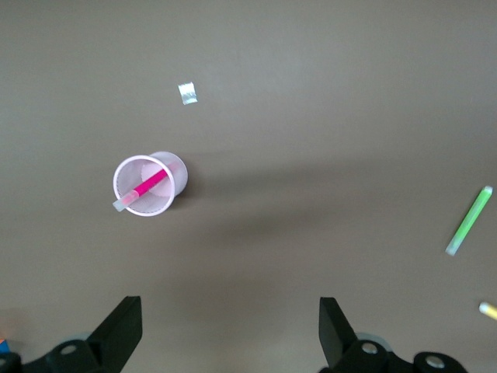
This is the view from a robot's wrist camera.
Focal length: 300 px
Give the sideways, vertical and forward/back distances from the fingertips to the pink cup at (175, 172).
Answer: Relative to the gripper's fingertips, the pink cup at (175, 172) is positioned 4.1 inches left, 2.4 inches up and 11.7 inches forward.
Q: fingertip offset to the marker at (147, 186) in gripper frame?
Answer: Getting the fingertips onto the marker at (147, 186) requires moving 5.7 inches left, 1.6 inches up and 11.6 inches forward.
